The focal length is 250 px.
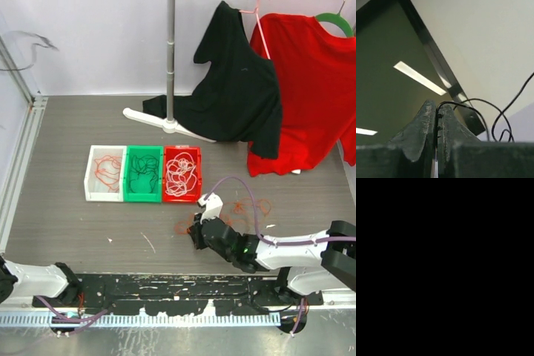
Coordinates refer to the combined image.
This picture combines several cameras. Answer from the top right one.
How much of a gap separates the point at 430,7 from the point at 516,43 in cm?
43.0

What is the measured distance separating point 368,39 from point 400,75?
0.284 meters

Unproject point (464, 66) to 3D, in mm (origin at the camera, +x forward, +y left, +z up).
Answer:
(1000, -78, 94)

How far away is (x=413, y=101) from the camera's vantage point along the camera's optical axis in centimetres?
106.7

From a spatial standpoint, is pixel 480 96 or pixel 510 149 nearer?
pixel 510 149

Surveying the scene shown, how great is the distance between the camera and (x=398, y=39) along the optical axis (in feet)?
3.795

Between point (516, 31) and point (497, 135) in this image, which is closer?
point (497, 135)

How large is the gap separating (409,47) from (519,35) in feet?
1.598

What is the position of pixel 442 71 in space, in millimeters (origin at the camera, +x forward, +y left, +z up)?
(1038, 10, 76)

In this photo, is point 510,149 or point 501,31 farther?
point 501,31

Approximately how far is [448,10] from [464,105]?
430 millimetres

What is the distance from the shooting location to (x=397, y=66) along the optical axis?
3.717ft

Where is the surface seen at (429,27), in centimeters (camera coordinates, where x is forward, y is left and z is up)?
(109.9, 7.2, 27.9)

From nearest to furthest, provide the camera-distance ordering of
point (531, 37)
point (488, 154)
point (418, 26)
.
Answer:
point (488, 154), point (531, 37), point (418, 26)

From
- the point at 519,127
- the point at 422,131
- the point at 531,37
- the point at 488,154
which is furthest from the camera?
the point at 531,37

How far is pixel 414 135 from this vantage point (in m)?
0.090

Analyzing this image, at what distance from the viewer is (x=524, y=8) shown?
95.0cm

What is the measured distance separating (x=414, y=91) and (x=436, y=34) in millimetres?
269

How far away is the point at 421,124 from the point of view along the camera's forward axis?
0.102 metres

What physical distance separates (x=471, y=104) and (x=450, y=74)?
0.158 m

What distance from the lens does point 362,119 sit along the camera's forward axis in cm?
115.2

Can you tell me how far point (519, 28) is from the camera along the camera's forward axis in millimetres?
943

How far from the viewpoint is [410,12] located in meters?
1.155
